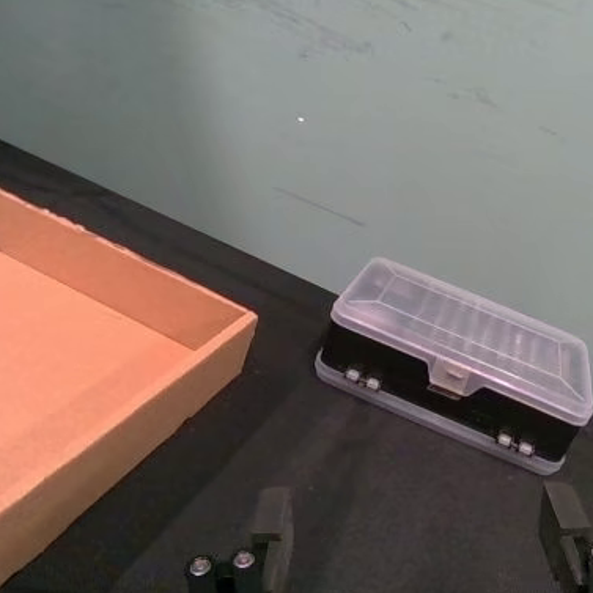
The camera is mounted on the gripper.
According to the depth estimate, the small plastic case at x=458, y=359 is 346 millimeters from the camera.
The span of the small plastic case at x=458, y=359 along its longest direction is 153 millimeters.
